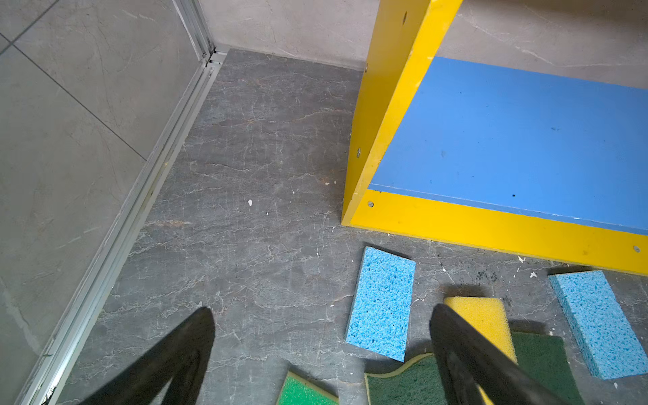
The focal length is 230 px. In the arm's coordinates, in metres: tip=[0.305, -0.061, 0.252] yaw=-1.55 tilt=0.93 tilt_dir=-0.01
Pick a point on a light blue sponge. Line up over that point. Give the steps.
Light blue sponge: pixel (376, 331)
Spot straight below the gripper: (313, 317)
Gap right in the image ~ 0.083 m
Gap up in the image ~ -0.016 m
Image right, in the arm's axes = (cos(yaw), sin(yaw)) = (cos(-1.55), sin(-1.55)) = (0.021, -1.000)
Image up, in the arm's axes = (-sin(yaw), cos(yaw)) = (1.000, 0.021)
Move = gap right * image right + gap up * image up = 0.083 * (0.021, -1.000) + (-0.016) * (1.000, 0.021) = (-0.014, -0.083) m
Target = tip + move = (0.305, -0.061) + (-0.014, -0.083) = (0.291, -0.144) m
Length of the move = sqrt((-0.014)**2 + (-0.083)**2) = 0.084 m
Lined up to begin with (within 0.02 m)? 0.084 >= 0.02, so no
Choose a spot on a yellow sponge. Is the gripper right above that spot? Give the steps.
Yellow sponge: pixel (482, 313)
Spot straight below the gripper: (313, 317)
Gap right in the image ~ 0.222 m
Gap up in the image ~ 0.002 m
Image right, in the arm's axes = (cos(yaw), sin(yaw)) = (cos(-1.55), sin(-1.55)) = (0.021, -1.000)
Image up, in the arm's axes = (-sin(yaw), cos(yaw)) = (1.000, 0.021)
Move = gap right * image right + gap up * image up = 0.222 * (0.021, -1.000) + 0.002 * (1.000, 0.021) = (0.007, -0.222) m
Target = tip + move = (0.305, -0.061) + (0.007, -0.222) = (0.312, -0.283) m
Length of the move = sqrt(0.007**2 + (-0.222)**2) = 0.222 m
Lined up (within 0.02 m)? 0.222 >= 0.02, so no
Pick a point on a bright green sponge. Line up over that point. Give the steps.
Bright green sponge: pixel (300, 393)
Spot straight below the gripper: (313, 317)
Gap right in the image ~ -0.016 m
Gap up in the image ~ -0.073 m
Image right, in the arm's axes = (cos(yaw), sin(yaw)) = (cos(-1.55), sin(-1.55)) = (0.021, -1.000)
Image up, in the arm's axes = (-sin(yaw), cos(yaw)) = (1.000, 0.021)
Move = gap right * image right + gap up * image up = -0.016 * (0.021, -1.000) + (-0.073) * (1.000, 0.021) = (-0.073, 0.014) m
Target = tip + move = (0.305, -0.061) + (-0.073, 0.014) = (0.232, -0.047) m
Length of the move = sqrt((-0.073)**2 + 0.014**2) = 0.074 m
Lined up to begin with (within 0.02 m)? 0.074 >= 0.02, so no
